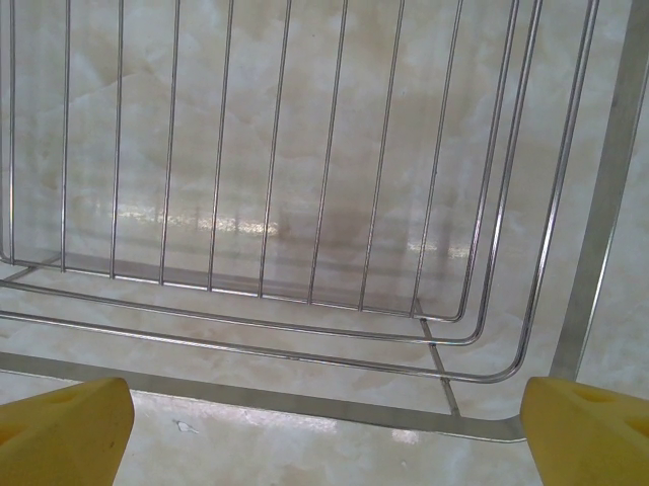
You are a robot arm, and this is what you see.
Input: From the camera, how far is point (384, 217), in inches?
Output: It's about 9.8 in away.
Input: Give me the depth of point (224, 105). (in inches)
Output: Estimated at 9.6 in.
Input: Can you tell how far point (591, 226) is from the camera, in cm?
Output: 14.5 cm, roughly.
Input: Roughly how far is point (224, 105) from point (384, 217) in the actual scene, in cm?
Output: Straight line: 12.0 cm.
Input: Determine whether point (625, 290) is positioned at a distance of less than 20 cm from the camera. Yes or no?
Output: no
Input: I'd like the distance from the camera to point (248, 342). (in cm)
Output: It's roughly 26.4 cm from the lens.
